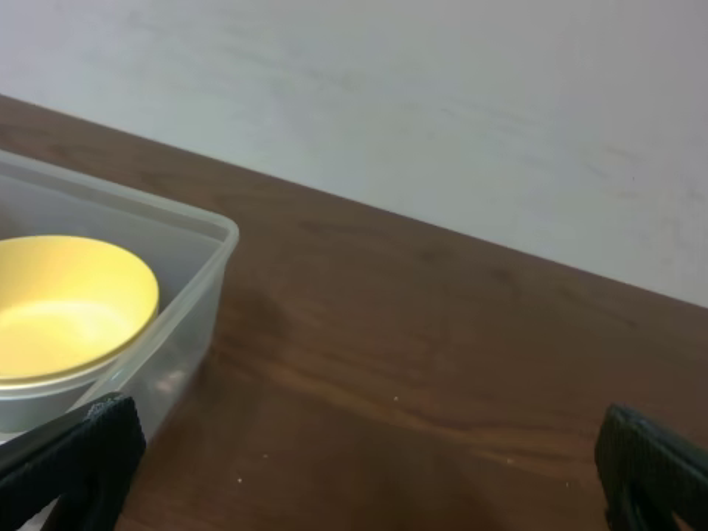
Relative to the camera, point (542, 157) sits at a depth of 53 cm.
Relative to the camera, point (515, 292) sits at a depth of 51 cm.
Relative to the camera, point (283, 214) sits at a depth of 54 cm.
Relative to the camera, point (162, 415) sits at a depth of 27 cm.
Relative to the camera, point (688, 285) sits at a depth of 57 cm.
Relative to the camera, point (413, 413) sits at a depth of 33 cm.
The distance separating point (515, 292) and point (283, 214) is roughly 27 cm.
From where the picture was taken, point (553, 96) is about 50 cm away.
